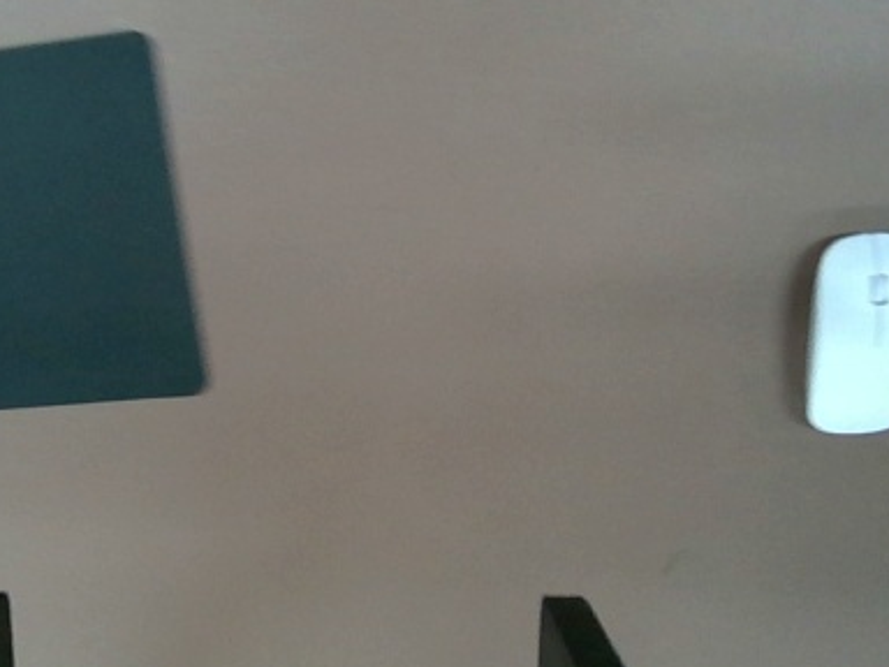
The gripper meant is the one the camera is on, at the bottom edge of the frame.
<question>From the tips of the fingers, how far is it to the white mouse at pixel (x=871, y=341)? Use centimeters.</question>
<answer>It measures 42.0 cm.</answer>
